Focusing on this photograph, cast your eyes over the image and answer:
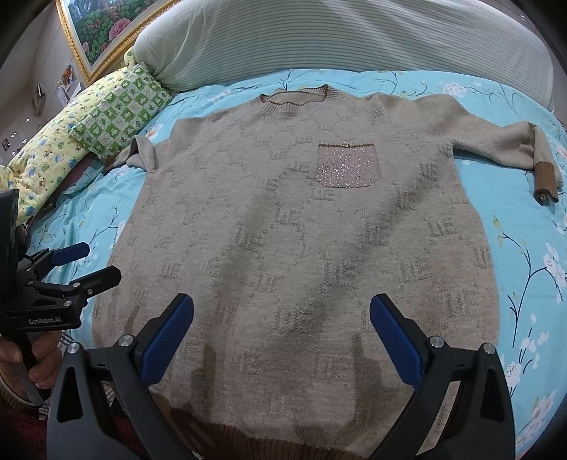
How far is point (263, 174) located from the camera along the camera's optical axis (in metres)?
0.242

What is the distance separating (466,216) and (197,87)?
728 millimetres

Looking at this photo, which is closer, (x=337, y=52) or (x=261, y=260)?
(x=261, y=260)

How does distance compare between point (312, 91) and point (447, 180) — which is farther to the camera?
point (312, 91)

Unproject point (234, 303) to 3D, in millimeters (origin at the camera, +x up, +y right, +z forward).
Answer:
(-55, -37, 163)

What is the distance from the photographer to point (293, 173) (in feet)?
0.764

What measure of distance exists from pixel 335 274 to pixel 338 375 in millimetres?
75

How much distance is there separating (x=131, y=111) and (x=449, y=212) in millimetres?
781

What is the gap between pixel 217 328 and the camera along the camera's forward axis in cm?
15.0

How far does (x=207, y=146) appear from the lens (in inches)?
12.82

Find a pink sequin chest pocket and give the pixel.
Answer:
[345, 164]

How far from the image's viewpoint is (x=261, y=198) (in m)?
0.216

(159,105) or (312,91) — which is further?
(159,105)

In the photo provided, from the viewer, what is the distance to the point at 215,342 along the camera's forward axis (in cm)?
14.4

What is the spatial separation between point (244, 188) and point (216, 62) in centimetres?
50.6

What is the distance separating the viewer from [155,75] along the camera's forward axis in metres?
0.499

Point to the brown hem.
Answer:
(283,439)

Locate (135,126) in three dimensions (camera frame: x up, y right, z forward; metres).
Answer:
(0.328, -0.450, 0.498)

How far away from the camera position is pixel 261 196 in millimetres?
217
